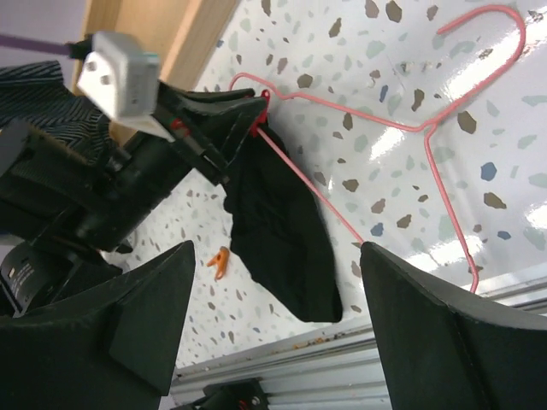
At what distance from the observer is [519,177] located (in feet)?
0.890

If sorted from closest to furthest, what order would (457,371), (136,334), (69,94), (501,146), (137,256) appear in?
1. (457,371)
2. (136,334)
3. (501,146)
4. (69,94)
5. (137,256)

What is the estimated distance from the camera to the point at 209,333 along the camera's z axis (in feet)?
2.152

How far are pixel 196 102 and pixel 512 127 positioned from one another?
0.264 m

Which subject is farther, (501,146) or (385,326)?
(501,146)

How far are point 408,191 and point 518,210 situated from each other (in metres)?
0.092

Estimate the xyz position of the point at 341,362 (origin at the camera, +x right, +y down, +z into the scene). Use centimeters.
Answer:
(8.2, 20.4, 44.8)

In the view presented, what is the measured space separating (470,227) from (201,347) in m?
0.582

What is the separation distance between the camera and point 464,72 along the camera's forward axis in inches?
10.94

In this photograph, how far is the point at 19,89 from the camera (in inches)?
19.43

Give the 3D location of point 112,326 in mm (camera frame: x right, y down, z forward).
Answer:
(-39, 27, 76)

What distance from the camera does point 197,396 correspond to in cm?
75.3

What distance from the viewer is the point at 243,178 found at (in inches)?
16.40

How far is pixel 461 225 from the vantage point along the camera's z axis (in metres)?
0.310

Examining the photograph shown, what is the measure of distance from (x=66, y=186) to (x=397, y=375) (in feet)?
0.796

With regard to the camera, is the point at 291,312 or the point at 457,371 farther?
the point at 291,312

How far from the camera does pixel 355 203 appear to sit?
1.235ft

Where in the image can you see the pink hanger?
[325,202]
